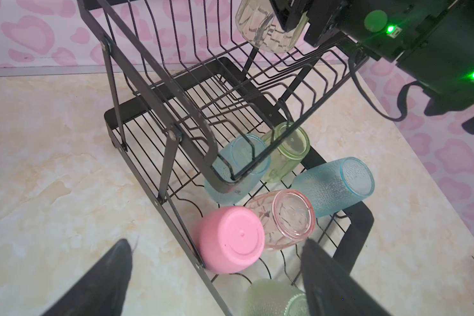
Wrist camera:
wrist cam up-down from the gripper axis to the green cup at x=268, y=21: 8.0 cm up.
distance from fingertips to the opaque pink cup at x=231, y=239: 15.9 cm.
end effector tip to the rack at x=358, y=226 distance: 41.0 cm.
the teal cup at x=333, y=183 distance to camera: 32.1 cm.
the green cup at x=268, y=21 approach depth from the jaw tips: 20.5 cm.
